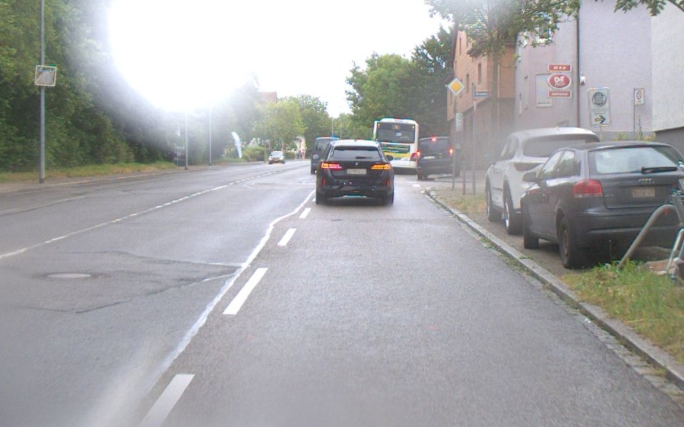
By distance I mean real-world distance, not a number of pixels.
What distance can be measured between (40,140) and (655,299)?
43.0m

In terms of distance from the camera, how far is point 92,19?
54.0 metres

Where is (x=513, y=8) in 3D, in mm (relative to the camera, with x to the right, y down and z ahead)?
(3820, -4355, 23640)

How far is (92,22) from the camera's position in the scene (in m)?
54.1

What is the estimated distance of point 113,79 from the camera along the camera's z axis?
58805 mm

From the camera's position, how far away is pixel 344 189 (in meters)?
25.0

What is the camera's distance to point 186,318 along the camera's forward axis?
29.5ft

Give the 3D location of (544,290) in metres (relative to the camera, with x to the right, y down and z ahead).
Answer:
(2.04, 0.74, 10.83)

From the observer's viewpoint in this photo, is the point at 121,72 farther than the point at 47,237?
Yes

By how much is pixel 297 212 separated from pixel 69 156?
38.0 meters

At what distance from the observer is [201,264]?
12.5 metres

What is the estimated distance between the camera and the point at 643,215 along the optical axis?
12.2 m

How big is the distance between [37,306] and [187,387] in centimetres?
308

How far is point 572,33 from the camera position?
1753 inches

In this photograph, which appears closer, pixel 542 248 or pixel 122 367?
pixel 122 367

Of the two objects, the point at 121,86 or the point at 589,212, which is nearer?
the point at 589,212

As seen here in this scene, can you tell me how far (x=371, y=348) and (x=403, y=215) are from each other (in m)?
13.2

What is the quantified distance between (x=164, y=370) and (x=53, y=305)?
2766 mm

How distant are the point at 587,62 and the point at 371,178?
2193cm

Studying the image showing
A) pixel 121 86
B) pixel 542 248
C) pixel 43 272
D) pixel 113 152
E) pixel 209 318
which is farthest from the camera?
pixel 113 152

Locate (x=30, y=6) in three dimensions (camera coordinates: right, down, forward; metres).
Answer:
(-11.72, -7.42, 40.51)

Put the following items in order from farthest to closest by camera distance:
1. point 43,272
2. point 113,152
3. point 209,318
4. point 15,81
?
point 113,152 > point 15,81 > point 43,272 > point 209,318

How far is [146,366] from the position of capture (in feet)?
23.3
